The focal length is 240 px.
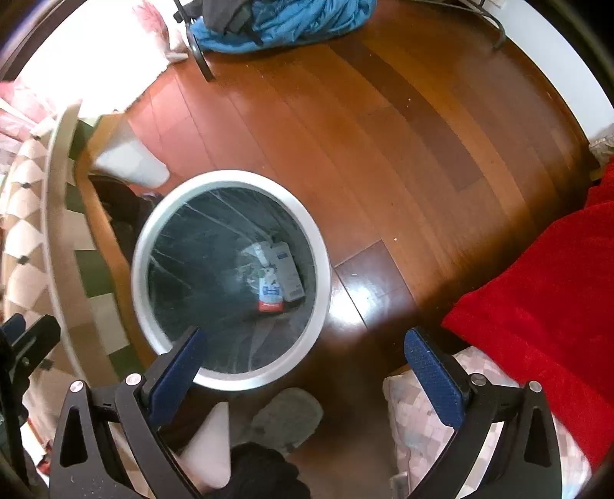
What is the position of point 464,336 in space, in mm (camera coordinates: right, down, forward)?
(246, 116, 291)

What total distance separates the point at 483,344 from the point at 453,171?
1.408 feet

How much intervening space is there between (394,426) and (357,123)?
60.5 cm

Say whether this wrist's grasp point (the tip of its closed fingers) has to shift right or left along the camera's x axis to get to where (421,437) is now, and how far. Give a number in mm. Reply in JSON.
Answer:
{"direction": "right", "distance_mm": 117}

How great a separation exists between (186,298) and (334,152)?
431mm

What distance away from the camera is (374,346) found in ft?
1.550

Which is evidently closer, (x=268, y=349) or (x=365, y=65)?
(x=268, y=349)

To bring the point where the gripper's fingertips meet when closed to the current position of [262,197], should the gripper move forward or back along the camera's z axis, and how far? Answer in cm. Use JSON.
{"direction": "forward", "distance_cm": 13.2}

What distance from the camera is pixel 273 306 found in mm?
451

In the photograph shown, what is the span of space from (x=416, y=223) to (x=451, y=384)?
1.561ft

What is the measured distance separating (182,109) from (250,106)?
0.241 meters

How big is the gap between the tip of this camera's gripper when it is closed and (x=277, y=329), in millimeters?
236

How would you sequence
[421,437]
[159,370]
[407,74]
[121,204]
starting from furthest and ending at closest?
[407,74] → [121,204] → [421,437] → [159,370]

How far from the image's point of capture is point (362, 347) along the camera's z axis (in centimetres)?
47.5

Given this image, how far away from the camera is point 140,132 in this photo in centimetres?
56.3

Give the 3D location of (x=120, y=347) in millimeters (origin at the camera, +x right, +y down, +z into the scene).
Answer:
(-225, 106, 210)

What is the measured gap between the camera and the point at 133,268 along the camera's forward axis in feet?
0.801

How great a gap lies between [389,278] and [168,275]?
413 mm

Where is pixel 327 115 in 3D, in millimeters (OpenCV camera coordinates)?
(56, -362, 508)

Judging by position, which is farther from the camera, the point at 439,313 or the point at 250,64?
the point at 250,64

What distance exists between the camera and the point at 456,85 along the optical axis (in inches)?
18.79

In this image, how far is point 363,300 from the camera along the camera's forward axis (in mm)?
480

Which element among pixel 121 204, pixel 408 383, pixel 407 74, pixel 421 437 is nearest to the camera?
pixel 421 437

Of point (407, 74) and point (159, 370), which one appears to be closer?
point (159, 370)

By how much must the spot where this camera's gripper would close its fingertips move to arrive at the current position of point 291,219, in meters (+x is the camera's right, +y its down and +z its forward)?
(-0.016, -0.083, 0.134)

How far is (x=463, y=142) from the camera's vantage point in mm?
472

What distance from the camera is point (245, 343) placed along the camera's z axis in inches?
12.56
